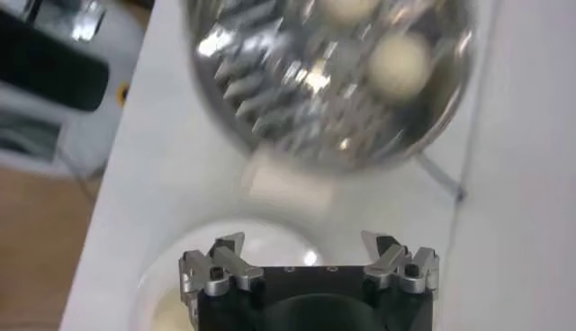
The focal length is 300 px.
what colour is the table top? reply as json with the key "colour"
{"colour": "white"}
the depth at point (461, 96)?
12.8 in.
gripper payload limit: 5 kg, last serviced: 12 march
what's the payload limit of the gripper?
the gripper's payload limit is 5 kg.
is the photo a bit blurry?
yes, it is
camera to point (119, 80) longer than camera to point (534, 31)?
Yes.
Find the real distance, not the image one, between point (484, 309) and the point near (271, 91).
20.3 in.
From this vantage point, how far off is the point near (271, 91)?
13.2 in.
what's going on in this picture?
a gripper is over a white table with a shiny metal pan or bowl holding pale round things, and a white dish sits partly behind the gripper.
